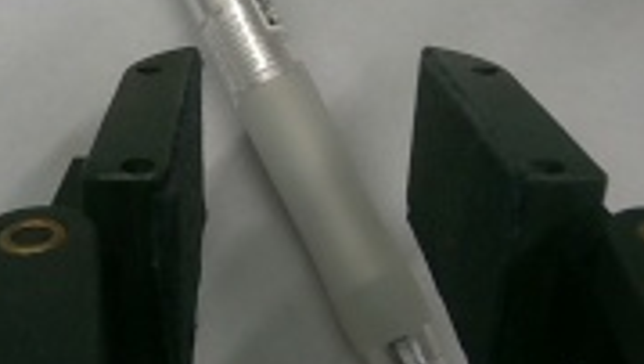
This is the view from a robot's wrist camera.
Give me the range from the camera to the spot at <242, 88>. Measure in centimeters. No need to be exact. approximately 11 centimeters
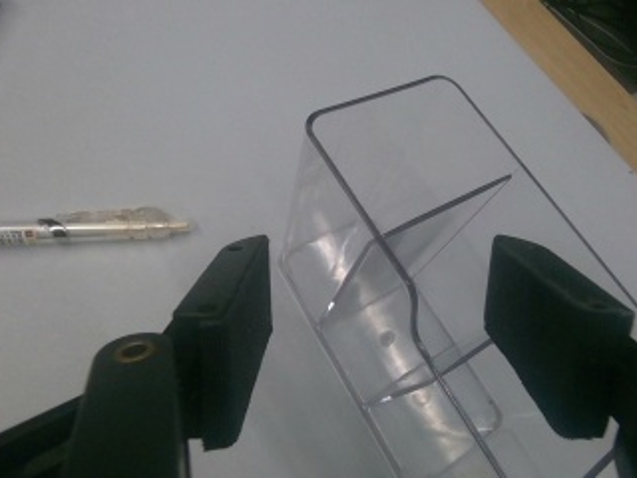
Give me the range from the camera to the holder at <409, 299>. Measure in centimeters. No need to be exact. approximately 12 centimeters
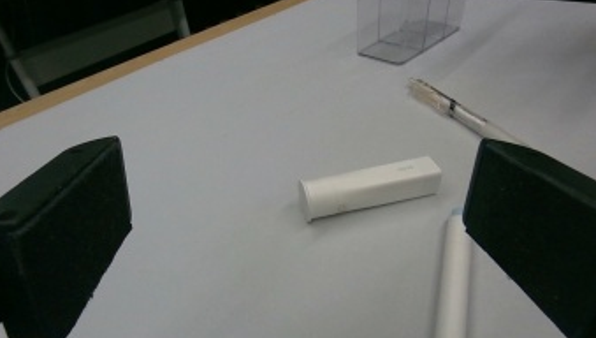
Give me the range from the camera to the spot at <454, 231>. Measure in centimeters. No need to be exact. approximately 22 centimeters
